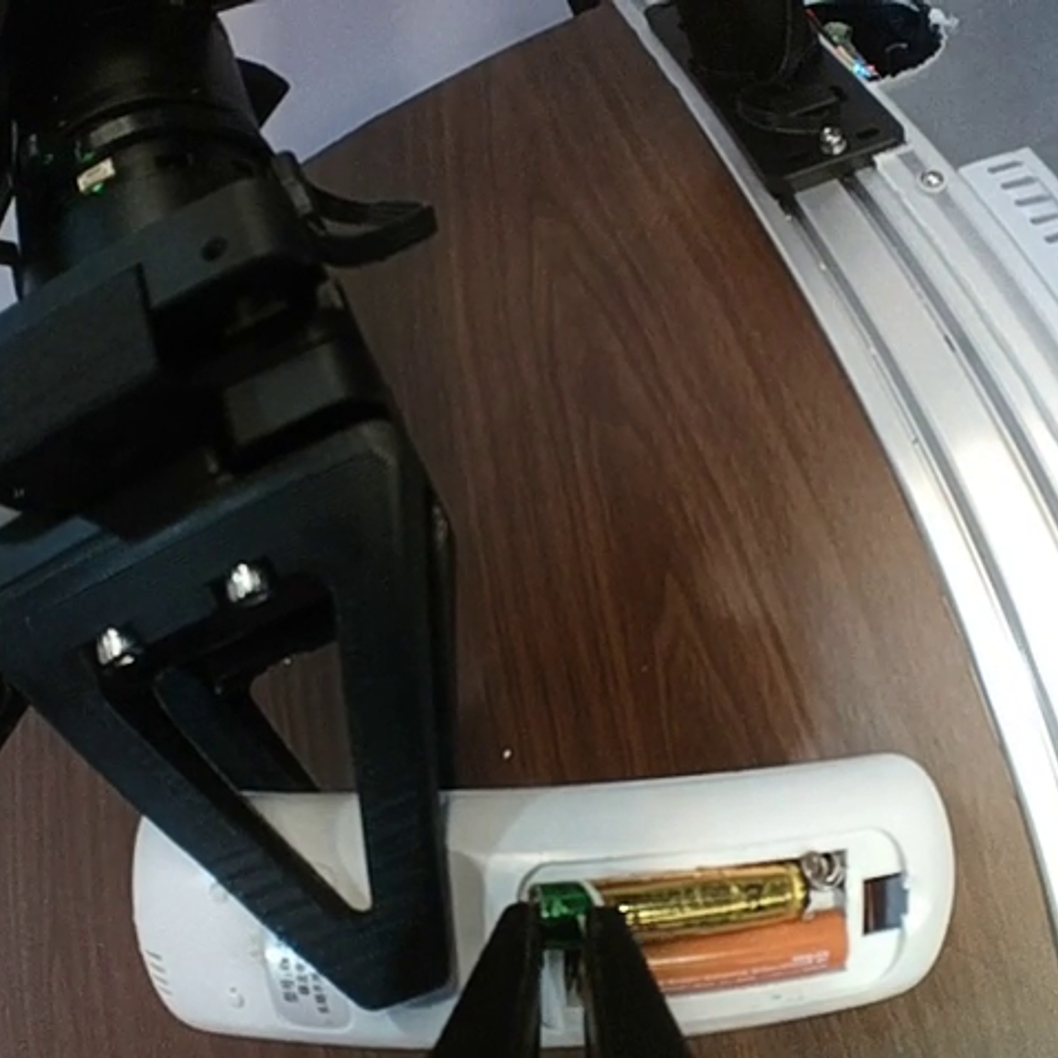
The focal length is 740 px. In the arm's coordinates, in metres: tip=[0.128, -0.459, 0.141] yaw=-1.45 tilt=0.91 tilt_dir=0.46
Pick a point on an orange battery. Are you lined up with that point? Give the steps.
Orange battery: at (785, 948)
Spot straight below the gripper: (564, 935)
Error right in the image ≈ 0.028 m
Error up in the image ≈ -0.004 m
Image right, in the arm's axes = (cos(yaw), sin(yaw)) = (cos(-1.45), sin(-1.45)) = (0.121, -0.993)
Image up, in the arm's axes = (-sin(yaw), cos(yaw)) = (0.993, 0.121)
Move = error right × image right + error up × image up = 0.028 × (0.121, -0.993) + (-0.004) × (0.993, 0.121) = (-0.001, -0.028) m
New position = tip + move = (0.128, -0.459) + (-0.001, -0.028) = (0.127, -0.487) m
Distance to move = √((-0.001)² + (-0.028)²) = 0.028 m
Lined up (within 0.02 m)? 0.028 ≥ 0.02, so no
